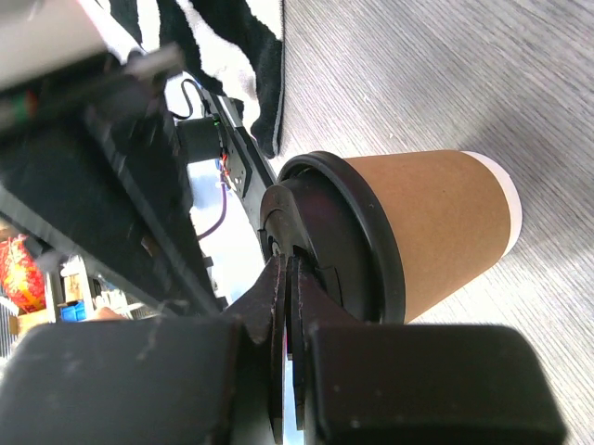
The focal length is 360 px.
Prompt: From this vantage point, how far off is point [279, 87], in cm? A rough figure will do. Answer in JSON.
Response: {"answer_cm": 34}

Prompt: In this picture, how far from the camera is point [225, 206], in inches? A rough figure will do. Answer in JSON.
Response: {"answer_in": 26}

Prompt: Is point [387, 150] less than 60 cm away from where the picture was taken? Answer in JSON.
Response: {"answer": true}

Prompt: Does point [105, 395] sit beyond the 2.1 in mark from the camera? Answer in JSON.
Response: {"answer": false}

